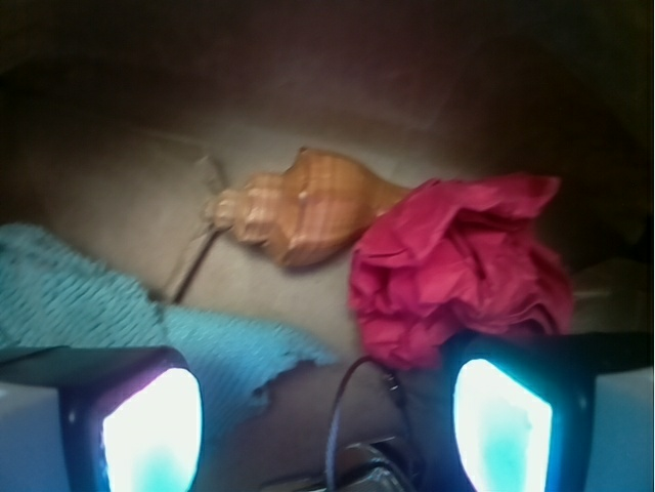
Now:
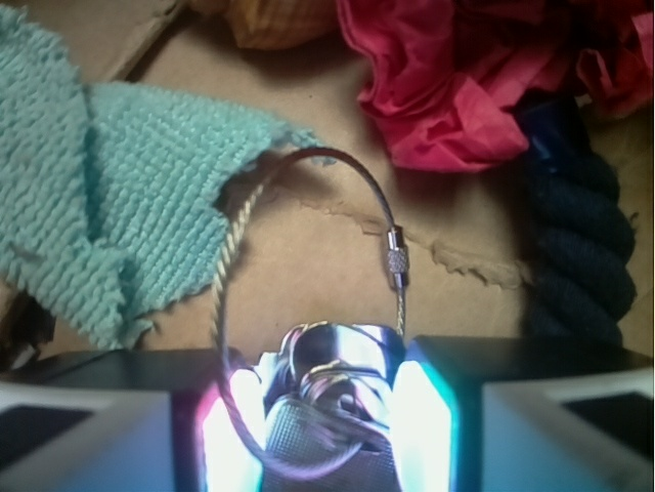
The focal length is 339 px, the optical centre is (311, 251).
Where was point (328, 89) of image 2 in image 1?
[326, 281]
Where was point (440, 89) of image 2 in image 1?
[400, 324]
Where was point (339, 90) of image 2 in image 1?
[335, 282]
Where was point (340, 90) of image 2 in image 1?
[335, 282]
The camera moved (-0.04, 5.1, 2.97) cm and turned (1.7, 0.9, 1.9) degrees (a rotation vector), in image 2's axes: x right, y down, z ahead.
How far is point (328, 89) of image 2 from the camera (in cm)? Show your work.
In image 1: (326, 281)
Lens distortion: small
Corrected for the turn = (326, 281) rotated by (-1.7, -0.9, -1.9) degrees = (322, 291)
Shift in y = 291 − 89 = 202 px
Pixels from centre = 291 − 251 = 40 px
Depth = (focal length × move down − pixels from centre × move ahead) ÷ shift = (339 × 5.1 − 40 × 2.97) ÷ 202 = (1728.9 − 118.8) ÷ 202 = 1610.1 ÷ 202 = 8.0 cm
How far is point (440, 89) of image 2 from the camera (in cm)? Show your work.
In image 1: (400, 324)
Lens distortion: small
Corrected for the turn = (400, 324) rotated by (-1.7, -0.9, -1.9) degrees = (397, 331)
Shift in y = 331 − 89 = 242 px
Pixels from centre = 331 − 251 = 80 px
Depth = (focal length × move down − pixels from centre × move ahead) ÷ shift = (339 × 5.1 − 80 × 2.97) ÷ 242 = (1728.9 − 237.6) ÷ 242 = 1491.3 ÷ 242 = 6.2 cm
